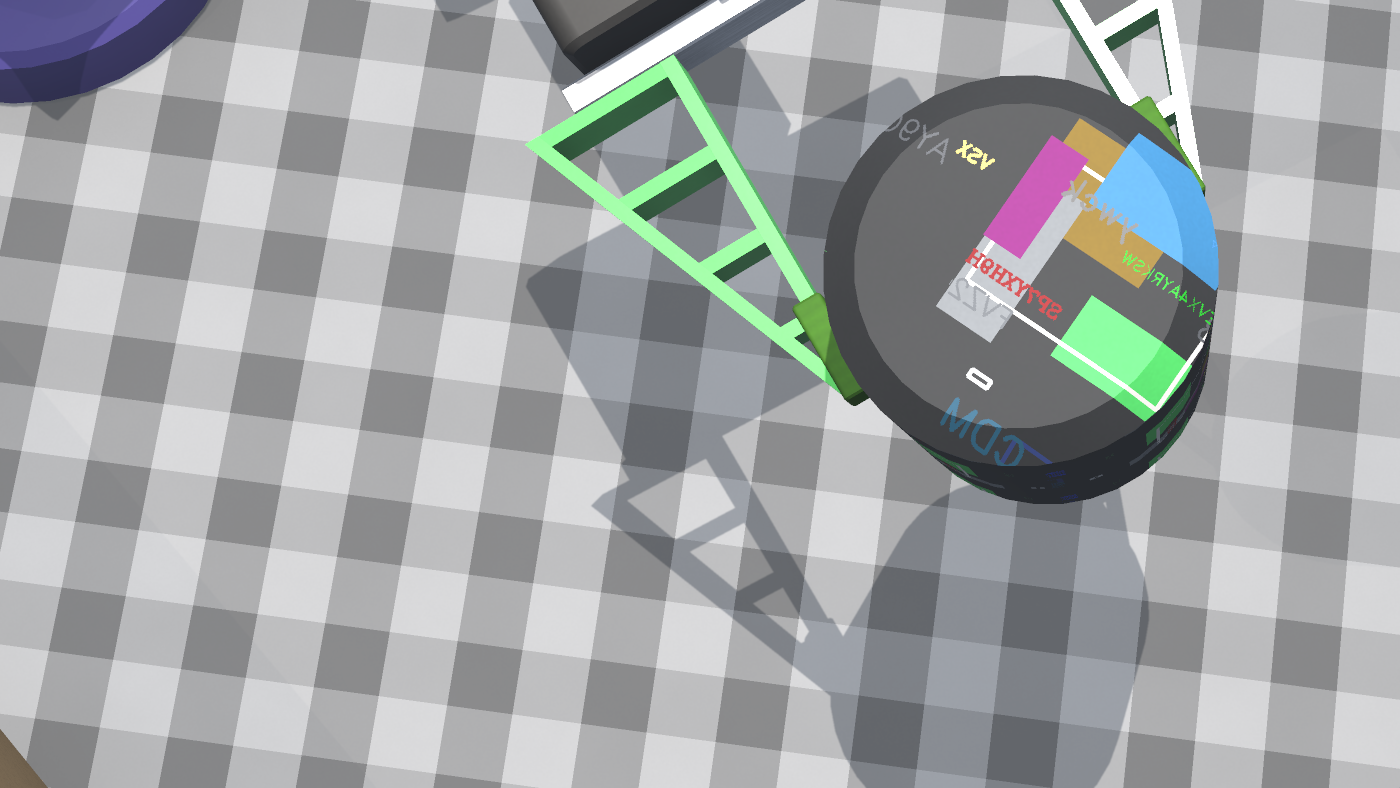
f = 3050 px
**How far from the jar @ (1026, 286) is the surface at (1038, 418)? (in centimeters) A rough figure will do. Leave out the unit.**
2

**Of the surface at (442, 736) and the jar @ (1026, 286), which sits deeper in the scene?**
surface at (442, 736)

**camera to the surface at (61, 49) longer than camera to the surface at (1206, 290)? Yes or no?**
yes

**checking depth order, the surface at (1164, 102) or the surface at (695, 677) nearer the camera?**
surface at (1164, 102)

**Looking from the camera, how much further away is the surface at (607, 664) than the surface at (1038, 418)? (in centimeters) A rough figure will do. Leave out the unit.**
40

